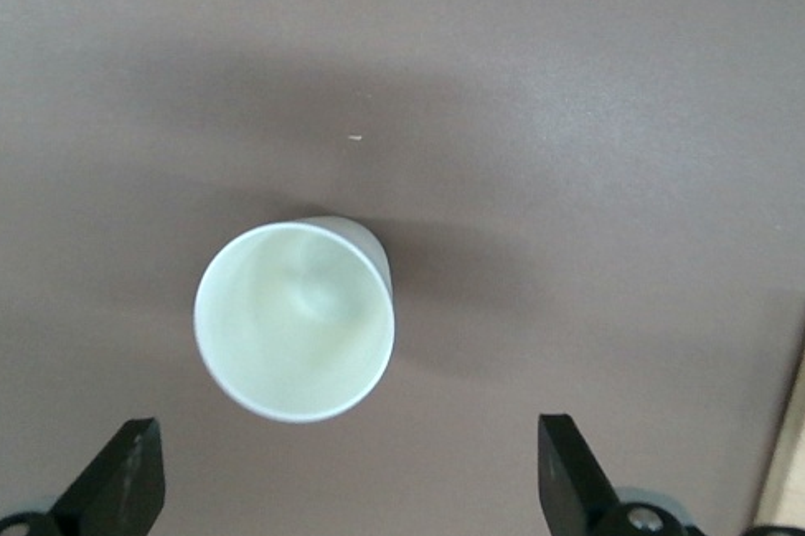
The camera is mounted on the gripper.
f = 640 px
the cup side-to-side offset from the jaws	3.5 cm to the left.
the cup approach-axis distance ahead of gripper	14.9 cm.
